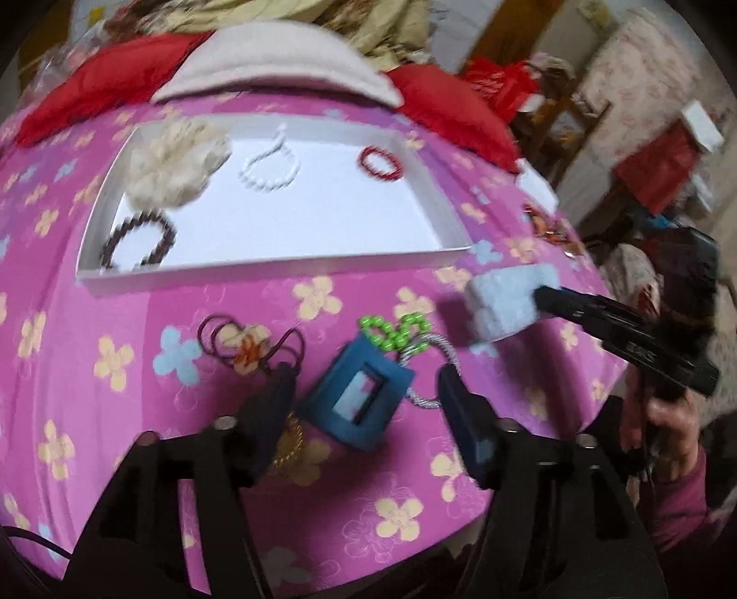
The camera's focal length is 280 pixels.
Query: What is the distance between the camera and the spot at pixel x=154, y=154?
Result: Maybe 0.187 meters.
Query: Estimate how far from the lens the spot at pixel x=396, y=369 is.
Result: Approximately 0.180 meters.
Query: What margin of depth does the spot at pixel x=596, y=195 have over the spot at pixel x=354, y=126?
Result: Depth difference is 0.864 meters.
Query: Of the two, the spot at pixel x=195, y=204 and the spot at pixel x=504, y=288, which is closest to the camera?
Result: I'd say the spot at pixel x=504, y=288.
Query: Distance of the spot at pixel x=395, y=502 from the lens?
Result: The depth is 0.156 meters.
